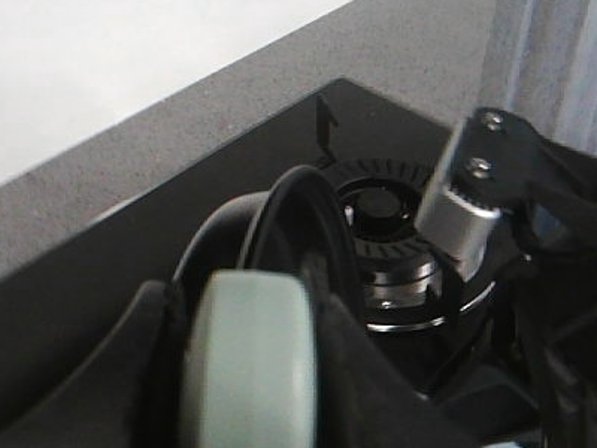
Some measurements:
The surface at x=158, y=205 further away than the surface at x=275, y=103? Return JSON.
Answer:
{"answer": false}
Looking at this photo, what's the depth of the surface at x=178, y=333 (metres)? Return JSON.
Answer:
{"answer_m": 0.114}
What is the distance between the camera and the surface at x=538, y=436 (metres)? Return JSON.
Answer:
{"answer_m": 0.316}
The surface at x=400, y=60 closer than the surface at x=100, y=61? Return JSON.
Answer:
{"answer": false}
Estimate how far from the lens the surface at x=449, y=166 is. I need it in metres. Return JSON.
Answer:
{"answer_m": 0.261}
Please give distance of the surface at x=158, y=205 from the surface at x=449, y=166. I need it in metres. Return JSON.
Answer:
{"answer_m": 0.371}
